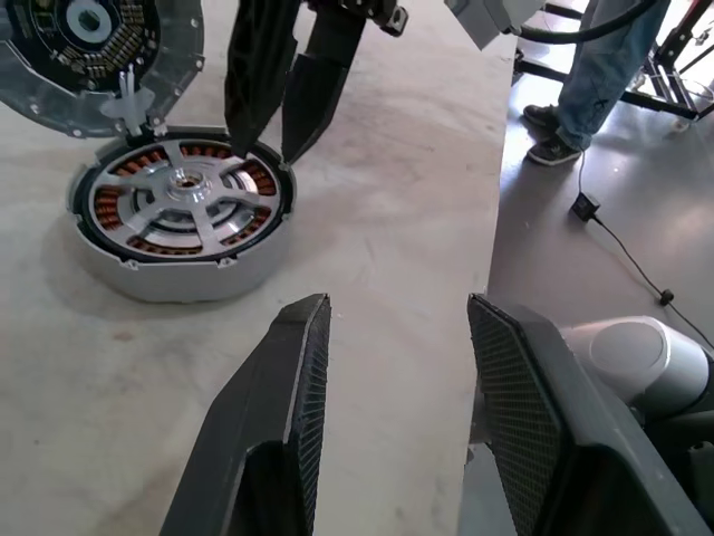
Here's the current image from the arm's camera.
**The spot at (87,77) — depth?**
160 mm

**What distance separates the spot at (627,401) from the camera?**
322 mm

**Answer this for the image: the spot at (433,102) closer to the camera than the spot at (132,391)?**
no

